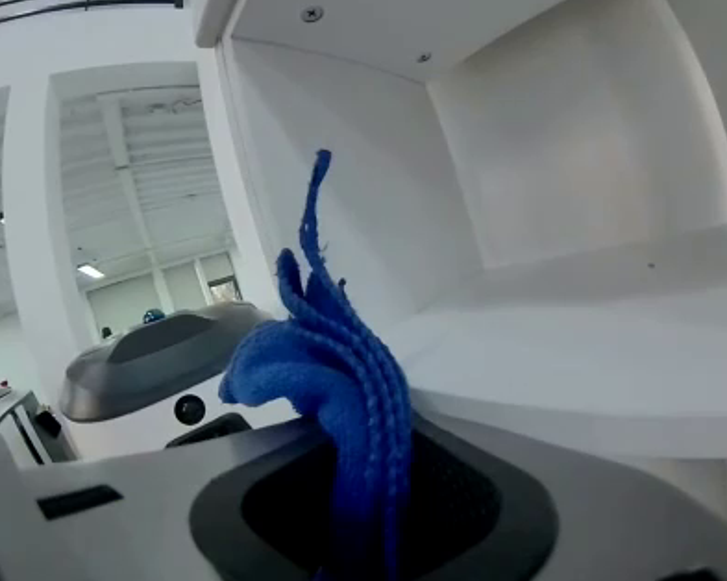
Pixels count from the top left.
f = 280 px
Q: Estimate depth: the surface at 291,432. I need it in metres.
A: 0.087 m
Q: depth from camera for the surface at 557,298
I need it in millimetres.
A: 144 mm
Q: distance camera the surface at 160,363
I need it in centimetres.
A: 42.2 cm
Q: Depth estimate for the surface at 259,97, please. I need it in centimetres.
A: 16.0 cm
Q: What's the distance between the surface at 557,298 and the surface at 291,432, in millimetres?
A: 156 mm
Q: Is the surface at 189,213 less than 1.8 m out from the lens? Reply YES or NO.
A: NO
